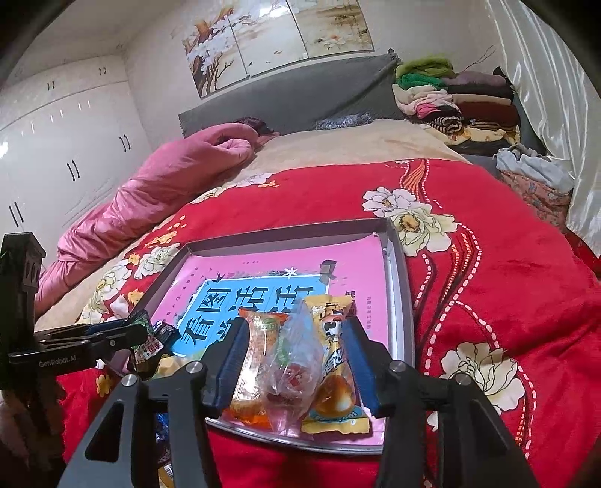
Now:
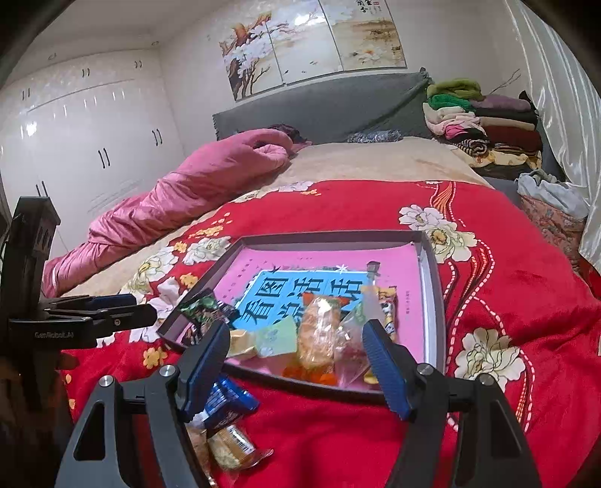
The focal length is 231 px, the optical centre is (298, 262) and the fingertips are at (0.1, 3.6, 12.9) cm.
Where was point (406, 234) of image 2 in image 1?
[368, 223]
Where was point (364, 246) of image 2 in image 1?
[319, 242]
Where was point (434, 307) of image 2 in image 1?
[402, 318]
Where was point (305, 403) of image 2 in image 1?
[238, 448]
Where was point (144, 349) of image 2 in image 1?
[96, 377]
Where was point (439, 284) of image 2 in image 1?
[407, 286]
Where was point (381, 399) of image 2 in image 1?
[323, 453]
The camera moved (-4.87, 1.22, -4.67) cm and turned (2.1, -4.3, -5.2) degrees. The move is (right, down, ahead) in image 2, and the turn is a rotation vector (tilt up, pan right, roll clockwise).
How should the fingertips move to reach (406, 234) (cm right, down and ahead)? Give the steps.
Match in image 1: (368, 223)
Lens distortion: too large to triangulate
Depth ~ 29.3 cm
Right of the camera ~ 15.0 cm
Down from the camera ~ -3.9 cm
From the fingertips = (right, down, depth) - fingertips = (15.0, -3.9, 29.3) - (0.1, 3.6, 12.9) = (14.9, -7.5, 16.4) cm
Would the fingertips close on that exact spot? no
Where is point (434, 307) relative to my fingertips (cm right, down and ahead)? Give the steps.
Match in image 1: (402, 318)
Lens distortion: noticeable, but triangulation still works here
With the camera's turn undone = (402, 318) rotated by (-2.1, 4.3, 5.2) degrees = (419, 340)
Shift in y = 340 - 307 = 33 px
Pixels from centre = 340 - 262 = 78 px
Depth = (focal length * move down - pixels from centre * move ahead) / shift = (231 * 1.22 - 78 * (-4.67)) / 33 = (281.82 - (-364.26)) / 33 = 646.08 / 33 = 19.6 cm
Right of the camera ~ 13.5 cm
Down from the camera ~ 4.4 cm
From the fingertips = (right, down, depth) - fingertips = (13.5, 4.4, 19.6) - (0.1, 3.6, 12.9) = (13.4, 0.8, 6.7) cm
Would the fingertips close on that exact spot? no
